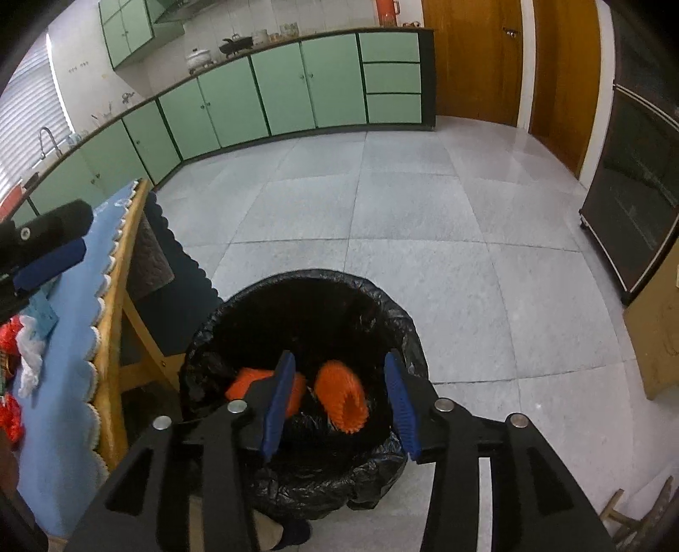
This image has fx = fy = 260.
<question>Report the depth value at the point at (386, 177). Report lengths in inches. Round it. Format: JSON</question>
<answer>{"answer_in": 45}</answer>
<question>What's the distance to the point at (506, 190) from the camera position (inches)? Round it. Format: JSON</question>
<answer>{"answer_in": 39}</answer>
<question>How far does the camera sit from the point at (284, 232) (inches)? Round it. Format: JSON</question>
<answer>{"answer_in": 38}</answer>
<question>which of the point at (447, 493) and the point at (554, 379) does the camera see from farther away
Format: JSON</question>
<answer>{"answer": "point at (554, 379)"}</answer>
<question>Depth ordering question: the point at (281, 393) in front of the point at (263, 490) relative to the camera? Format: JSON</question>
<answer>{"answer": true}</answer>
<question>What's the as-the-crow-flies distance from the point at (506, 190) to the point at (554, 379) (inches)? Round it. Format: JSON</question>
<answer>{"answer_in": 36}</answer>
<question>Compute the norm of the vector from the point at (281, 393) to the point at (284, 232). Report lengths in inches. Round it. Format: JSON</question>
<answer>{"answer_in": 37}</answer>
